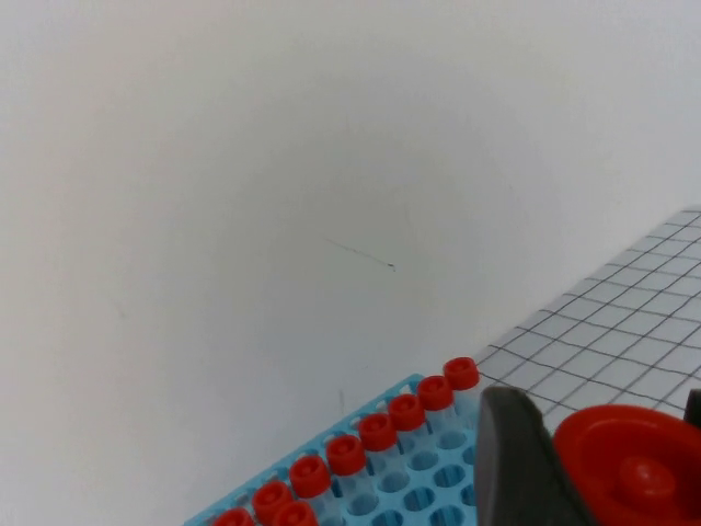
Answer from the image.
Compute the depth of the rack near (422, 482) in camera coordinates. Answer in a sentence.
The rack near (422, 482) appears at a camera distance of 518 millimeters.
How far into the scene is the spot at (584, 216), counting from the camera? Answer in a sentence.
The spot at (584, 216) has a depth from the camera of 846 millimeters.
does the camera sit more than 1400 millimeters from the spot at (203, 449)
No
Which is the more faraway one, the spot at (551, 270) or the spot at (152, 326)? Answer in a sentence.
Comparing how far the spot at (551, 270) and the spot at (152, 326) are from the camera, the farther is the spot at (551, 270).
